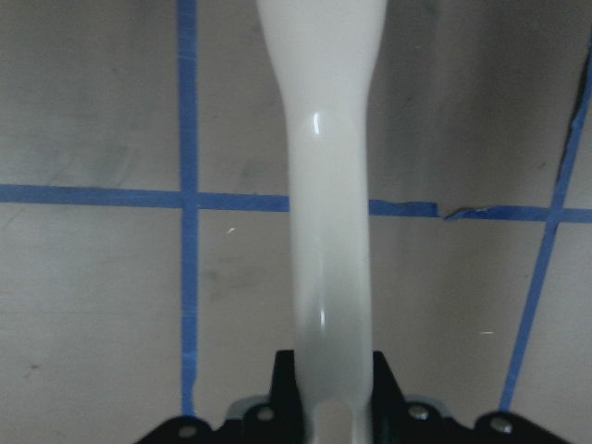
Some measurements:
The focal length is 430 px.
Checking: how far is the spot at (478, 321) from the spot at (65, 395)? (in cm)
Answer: 27.8 cm
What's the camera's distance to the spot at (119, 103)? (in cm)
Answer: 22.3 cm
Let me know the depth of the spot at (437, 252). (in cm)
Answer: 27.9 cm
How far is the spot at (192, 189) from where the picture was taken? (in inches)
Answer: 9.5 in
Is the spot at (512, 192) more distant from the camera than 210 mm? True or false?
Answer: true
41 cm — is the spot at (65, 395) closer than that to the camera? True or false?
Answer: true
